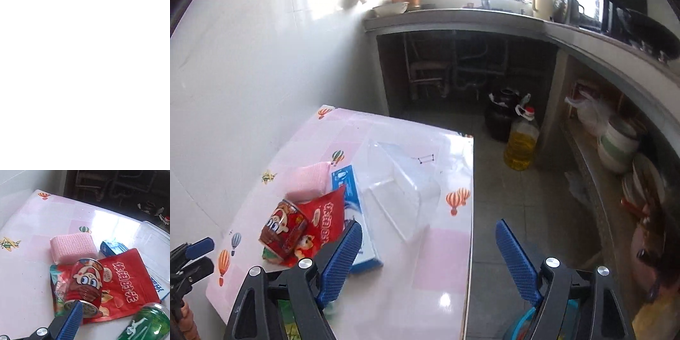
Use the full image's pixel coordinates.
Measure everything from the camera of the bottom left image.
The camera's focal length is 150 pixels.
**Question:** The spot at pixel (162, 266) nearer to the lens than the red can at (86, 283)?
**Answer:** Nope.

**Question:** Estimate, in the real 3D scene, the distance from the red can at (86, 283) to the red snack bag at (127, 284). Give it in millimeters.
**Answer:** Roughly 105mm.

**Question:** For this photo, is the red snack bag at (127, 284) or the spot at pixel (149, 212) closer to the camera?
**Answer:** The red snack bag at (127, 284).

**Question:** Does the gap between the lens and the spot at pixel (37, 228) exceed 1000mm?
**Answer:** Nope.

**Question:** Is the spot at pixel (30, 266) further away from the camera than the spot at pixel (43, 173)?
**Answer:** Nope.

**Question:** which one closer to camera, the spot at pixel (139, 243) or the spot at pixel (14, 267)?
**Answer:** The spot at pixel (14, 267).

